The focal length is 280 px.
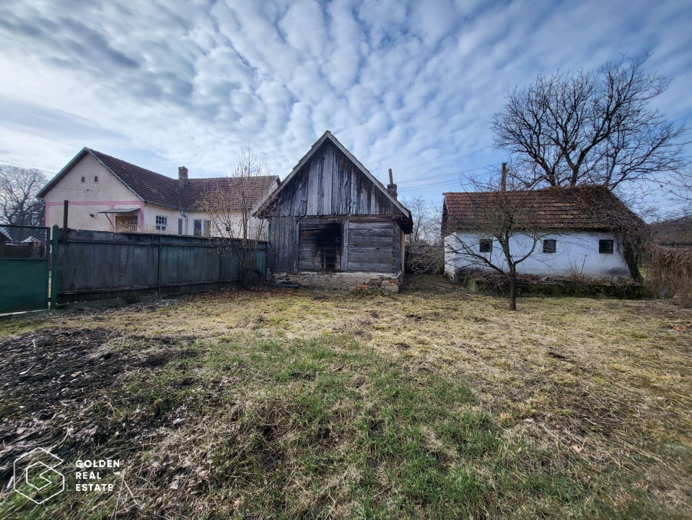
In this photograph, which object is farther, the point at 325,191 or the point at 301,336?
the point at 325,191

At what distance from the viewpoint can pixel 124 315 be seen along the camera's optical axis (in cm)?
624

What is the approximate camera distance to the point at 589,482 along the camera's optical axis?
2016 mm

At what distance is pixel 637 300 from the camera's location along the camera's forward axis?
379 inches

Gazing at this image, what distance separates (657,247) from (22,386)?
15.2 metres

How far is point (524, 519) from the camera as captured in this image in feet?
5.65

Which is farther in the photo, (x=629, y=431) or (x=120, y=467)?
(x=629, y=431)

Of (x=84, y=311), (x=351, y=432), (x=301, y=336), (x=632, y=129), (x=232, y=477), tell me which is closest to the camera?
(x=232, y=477)

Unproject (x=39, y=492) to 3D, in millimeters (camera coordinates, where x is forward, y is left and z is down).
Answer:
(1852, 2032, 1542)

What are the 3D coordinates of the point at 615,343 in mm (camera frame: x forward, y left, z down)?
(5102, -4927, 1522)

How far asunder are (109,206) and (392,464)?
2336 cm

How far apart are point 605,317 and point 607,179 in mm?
13285

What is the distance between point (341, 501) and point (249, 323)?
15.2 ft

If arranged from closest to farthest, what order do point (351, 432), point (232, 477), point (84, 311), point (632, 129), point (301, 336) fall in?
point (232, 477) → point (351, 432) → point (301, 336) → point (84, 311) → point (632, 129)

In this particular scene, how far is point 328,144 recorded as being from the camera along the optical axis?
1101cm

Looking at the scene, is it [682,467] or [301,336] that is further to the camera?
[301,336]

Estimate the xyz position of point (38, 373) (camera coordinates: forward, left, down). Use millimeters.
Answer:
(3227, 3550, 1304)

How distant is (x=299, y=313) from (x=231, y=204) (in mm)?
5653

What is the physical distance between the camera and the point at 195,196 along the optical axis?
21.2 metres

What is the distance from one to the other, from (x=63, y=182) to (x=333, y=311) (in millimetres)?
23419

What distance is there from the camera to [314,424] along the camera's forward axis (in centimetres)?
251

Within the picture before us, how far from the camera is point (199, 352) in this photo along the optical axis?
13.4 ft

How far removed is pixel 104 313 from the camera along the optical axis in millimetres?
6355
